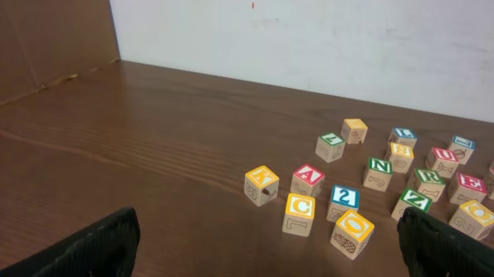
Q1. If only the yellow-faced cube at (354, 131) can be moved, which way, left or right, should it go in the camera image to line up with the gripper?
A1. Left

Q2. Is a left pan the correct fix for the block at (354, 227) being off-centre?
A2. No

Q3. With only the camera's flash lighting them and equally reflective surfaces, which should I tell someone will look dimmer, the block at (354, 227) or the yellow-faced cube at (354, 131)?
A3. The yellow-faced cube

